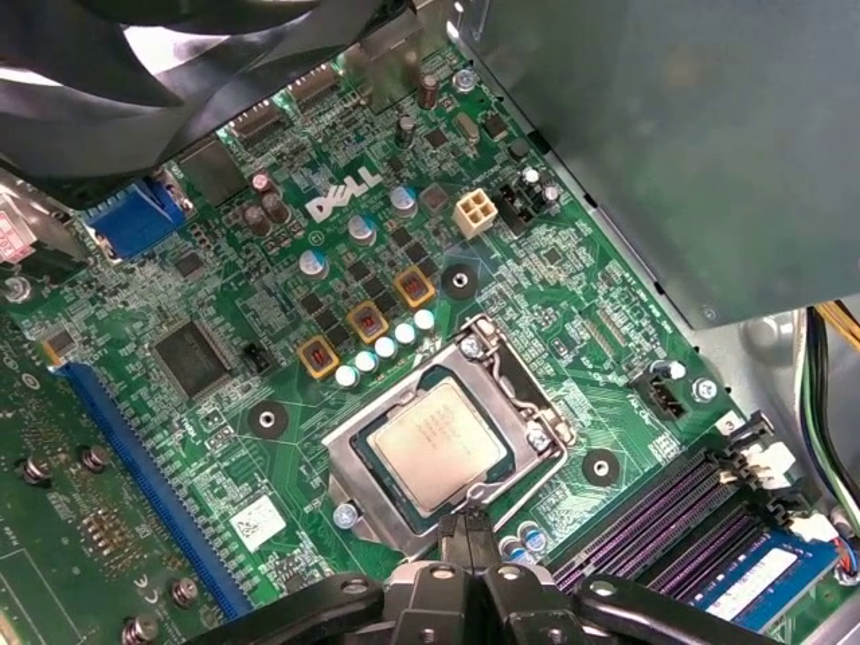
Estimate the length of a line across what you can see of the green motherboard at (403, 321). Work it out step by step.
Real span ≈ 16.1 cm
Endpoints: (179, 496), (569, 192)
Span in pixels = √((569 − 179)² + (496 − 192)²) = 494 px
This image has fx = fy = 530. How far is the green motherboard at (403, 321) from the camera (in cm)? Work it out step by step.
Distance = focal length × real span / span in pixels = 530 × 16.1 / 494 = 17.3 cm
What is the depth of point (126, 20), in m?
0.089
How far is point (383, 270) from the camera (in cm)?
17.6
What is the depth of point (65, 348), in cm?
16.5
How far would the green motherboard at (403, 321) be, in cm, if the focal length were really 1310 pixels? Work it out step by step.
Distance = focal length × real span / span in pixels = 1310 × 16.1 / 494 = 42.7 cm
